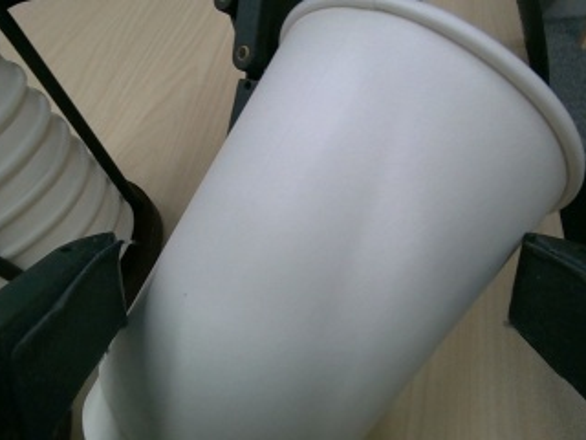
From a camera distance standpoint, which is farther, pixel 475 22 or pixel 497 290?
pixel 475 22

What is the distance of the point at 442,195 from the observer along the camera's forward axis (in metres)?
0.070

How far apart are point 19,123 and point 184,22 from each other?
27.7 centimetres

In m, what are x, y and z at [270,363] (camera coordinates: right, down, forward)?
(-0.004, 0.025, 0.070)

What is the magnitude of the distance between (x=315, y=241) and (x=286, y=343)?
0.019 m

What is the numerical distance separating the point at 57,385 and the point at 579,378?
0.089 meters

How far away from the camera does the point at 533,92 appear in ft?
0.251

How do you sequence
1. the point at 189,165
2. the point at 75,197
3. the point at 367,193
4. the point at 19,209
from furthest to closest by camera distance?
the point at 189,165, the point at 75,197, the point at 19,209, the point at 367,193

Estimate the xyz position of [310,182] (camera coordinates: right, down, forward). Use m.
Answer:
(0.003, -0.007, 0.073)

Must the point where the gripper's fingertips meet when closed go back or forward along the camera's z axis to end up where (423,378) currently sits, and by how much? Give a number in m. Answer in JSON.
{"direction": "forward", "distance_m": 0.042}

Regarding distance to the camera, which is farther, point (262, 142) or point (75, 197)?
point (75, 197)

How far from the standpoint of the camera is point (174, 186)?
0.245 m

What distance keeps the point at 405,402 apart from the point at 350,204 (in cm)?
11.4

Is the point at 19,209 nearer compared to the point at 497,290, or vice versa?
the point at 19,209

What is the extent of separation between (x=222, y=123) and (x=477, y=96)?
0.217 m

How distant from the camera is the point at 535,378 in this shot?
0.488 ft

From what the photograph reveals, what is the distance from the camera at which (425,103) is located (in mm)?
76

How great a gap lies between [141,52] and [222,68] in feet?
0.333

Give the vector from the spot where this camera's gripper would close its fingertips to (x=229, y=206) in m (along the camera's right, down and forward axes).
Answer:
(-0.018, -0.010, -0.030)

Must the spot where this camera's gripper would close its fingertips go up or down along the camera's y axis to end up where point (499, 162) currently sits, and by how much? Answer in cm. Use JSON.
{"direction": "up", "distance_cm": 1.9}

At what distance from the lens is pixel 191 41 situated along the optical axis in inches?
13.79

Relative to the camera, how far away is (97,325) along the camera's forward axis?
72 millimetres

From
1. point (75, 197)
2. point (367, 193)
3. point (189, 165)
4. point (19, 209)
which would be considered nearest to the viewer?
point (367, 193)

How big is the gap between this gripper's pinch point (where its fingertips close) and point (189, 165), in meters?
0.163

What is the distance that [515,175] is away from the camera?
0.083 m

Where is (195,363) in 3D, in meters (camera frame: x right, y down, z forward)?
(-0.018, 0.027, 0.073)

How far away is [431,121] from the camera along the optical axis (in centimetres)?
7.6
